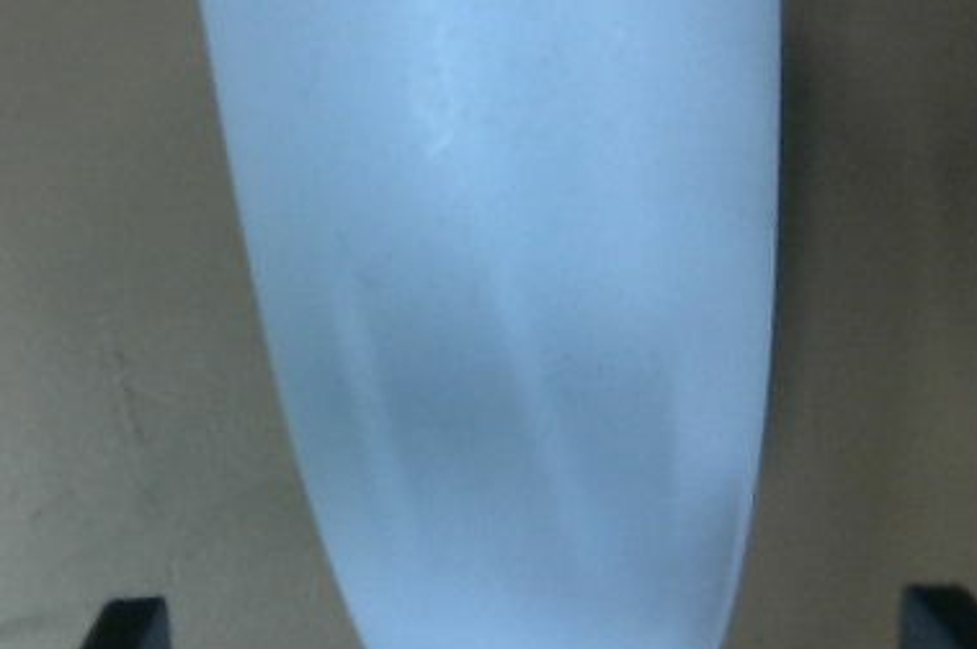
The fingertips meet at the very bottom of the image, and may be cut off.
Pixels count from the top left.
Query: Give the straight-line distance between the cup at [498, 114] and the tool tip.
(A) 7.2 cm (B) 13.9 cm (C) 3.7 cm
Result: (A)
